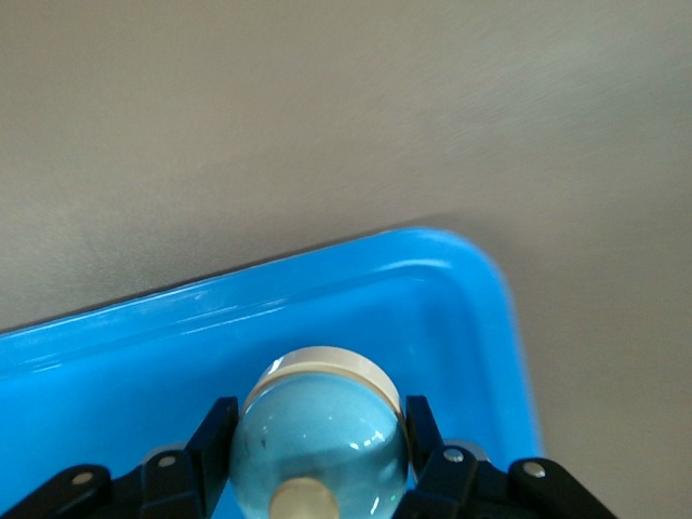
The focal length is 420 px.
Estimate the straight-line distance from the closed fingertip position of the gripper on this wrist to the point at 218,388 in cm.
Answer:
6.2

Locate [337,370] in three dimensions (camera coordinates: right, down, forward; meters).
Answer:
(-0.004, 0.036, 0.137)

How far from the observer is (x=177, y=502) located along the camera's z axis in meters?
0.088

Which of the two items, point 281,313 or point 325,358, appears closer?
point 325,358

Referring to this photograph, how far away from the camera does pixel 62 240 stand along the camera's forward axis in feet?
0.627

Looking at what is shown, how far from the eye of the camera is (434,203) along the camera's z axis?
0.602 ft

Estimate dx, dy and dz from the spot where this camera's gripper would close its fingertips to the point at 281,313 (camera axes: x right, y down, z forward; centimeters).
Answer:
(-2.0, -3.6, 2.6)

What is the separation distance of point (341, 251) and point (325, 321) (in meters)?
0.045

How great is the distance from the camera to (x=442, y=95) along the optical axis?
0.176m

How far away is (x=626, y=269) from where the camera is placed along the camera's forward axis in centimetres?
18.6

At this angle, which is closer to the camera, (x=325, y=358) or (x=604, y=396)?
(x=325, y=358)

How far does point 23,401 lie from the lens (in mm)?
201

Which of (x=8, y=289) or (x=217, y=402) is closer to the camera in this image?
(x=217, y=402)

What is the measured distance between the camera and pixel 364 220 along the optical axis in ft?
0.609

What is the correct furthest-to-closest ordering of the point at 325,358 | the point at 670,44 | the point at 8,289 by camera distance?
1. the point at 8,289
2. the point at 670,44
3. the point at 325,358

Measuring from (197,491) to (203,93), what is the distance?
0.152m

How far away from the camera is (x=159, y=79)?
178 mm

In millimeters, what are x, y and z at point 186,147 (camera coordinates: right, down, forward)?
(-71, -50, 182)

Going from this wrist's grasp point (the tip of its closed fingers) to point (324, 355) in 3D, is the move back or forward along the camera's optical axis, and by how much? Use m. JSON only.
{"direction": "back", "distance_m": 0.019}

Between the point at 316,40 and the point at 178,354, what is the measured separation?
15.2 centimetres

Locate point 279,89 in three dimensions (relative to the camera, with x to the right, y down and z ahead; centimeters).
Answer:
(-2.9, -7.3, 17.7)

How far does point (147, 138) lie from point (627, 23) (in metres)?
0.207

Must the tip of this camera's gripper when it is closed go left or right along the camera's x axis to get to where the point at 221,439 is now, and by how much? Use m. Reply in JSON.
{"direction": "left", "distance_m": 0.030}

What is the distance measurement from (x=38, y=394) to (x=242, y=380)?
10.1cm

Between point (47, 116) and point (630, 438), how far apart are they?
309 millimetres

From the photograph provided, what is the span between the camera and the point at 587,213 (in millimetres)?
183

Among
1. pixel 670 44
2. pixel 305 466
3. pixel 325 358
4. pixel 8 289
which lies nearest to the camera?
pixel 305 466
